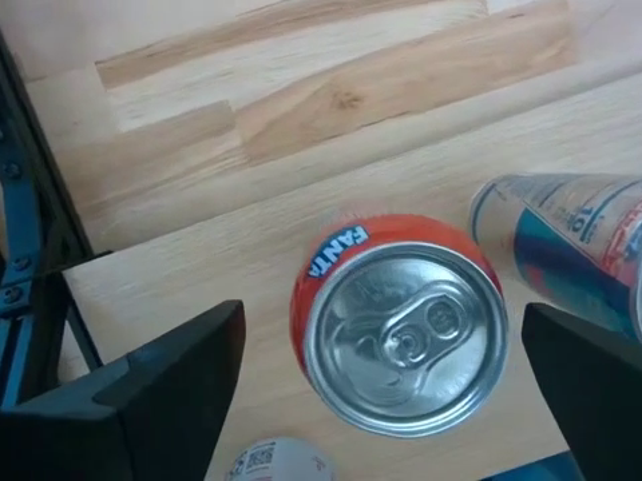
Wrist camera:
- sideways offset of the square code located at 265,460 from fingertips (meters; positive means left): +0.053
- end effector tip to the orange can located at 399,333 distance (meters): 0.007
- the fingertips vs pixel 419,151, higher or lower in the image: lower
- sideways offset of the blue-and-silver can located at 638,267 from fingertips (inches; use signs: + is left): -2.4
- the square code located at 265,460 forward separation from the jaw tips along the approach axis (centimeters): 7.8
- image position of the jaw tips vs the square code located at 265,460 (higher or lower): higher
